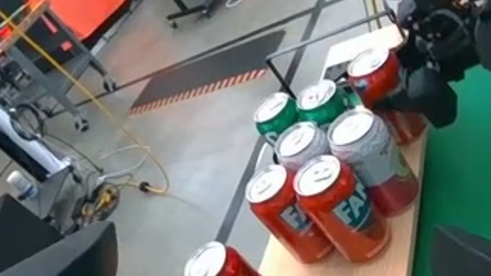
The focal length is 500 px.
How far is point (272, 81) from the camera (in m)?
2.927
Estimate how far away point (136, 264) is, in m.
2.471
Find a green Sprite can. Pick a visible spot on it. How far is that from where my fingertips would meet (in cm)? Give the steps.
Where the fingertips would meet: at (275, 244), depth ≈ 11.0 cm
Green Sprite can: at (275, 116), depth ≈ 64.5 cm
Ahead = object depth - fingertip depth = 64.5 - 11.0 = 53.5 cm
Right of the fingertips ≈ 4.9 cm
Down from the fingertips ≈ -7.3 cm
Straight-line distance = sqrt(ahead^2 + right^2 + down^2) = sqrt(53.5^2 + 4.9^2 + (-7.3)^2) = 54.2 cm
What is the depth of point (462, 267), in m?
0.093
